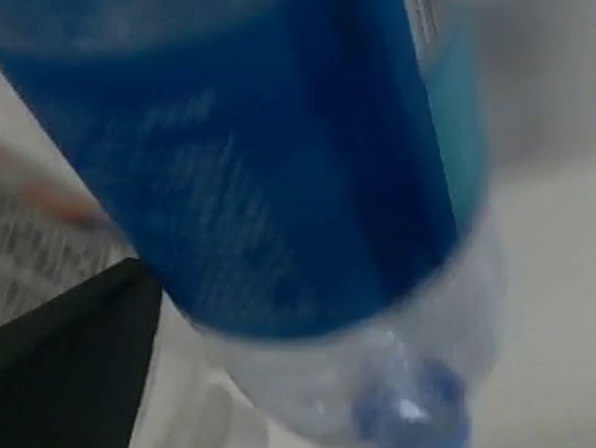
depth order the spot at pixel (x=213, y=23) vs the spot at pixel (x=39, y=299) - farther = spot at pixel (x=39, y=299)
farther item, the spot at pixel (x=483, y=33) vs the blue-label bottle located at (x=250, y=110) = spot at pixel (x=483, y=33)
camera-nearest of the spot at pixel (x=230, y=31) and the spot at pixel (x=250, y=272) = spot at pixel (x=230, y=31)
